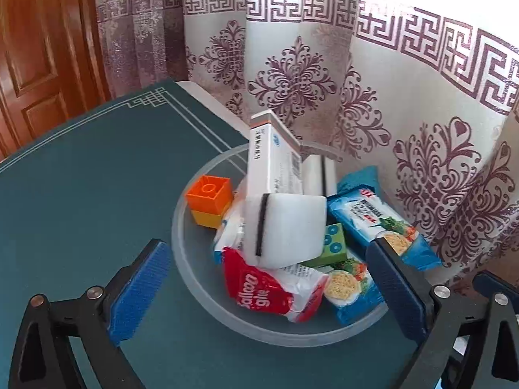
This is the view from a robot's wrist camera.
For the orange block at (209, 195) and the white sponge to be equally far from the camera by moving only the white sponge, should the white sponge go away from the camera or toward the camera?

away from the camera

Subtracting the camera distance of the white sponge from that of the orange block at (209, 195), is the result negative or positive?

positive

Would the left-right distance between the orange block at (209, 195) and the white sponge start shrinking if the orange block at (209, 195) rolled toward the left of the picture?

no

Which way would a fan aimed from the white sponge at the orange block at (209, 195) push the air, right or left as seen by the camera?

left

